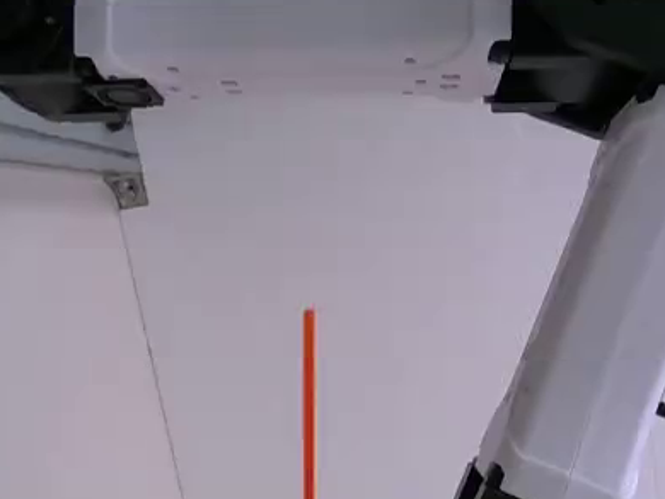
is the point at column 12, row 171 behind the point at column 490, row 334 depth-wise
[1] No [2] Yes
1
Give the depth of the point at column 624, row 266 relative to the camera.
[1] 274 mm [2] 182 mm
1
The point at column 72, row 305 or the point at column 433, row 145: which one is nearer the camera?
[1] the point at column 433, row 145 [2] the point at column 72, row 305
2
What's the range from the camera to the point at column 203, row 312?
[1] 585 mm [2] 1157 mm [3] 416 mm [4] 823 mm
4
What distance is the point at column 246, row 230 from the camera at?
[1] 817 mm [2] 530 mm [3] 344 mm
1
